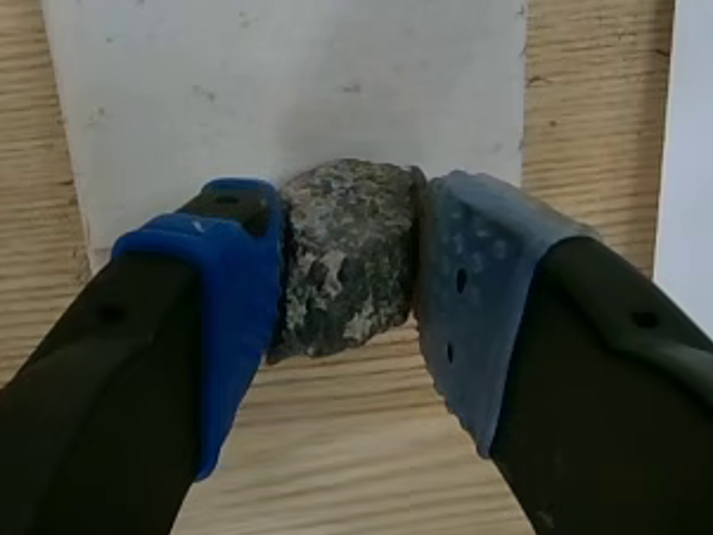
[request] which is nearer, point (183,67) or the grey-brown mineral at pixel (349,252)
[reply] point (183,67)
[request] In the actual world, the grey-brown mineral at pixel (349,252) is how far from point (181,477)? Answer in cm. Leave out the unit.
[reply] 4.1
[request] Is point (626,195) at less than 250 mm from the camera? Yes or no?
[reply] Yes.
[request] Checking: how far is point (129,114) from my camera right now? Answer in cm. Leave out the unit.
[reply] 11.5
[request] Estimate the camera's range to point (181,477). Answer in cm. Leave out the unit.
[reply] 12.0
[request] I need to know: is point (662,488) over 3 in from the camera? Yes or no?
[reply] Yes.
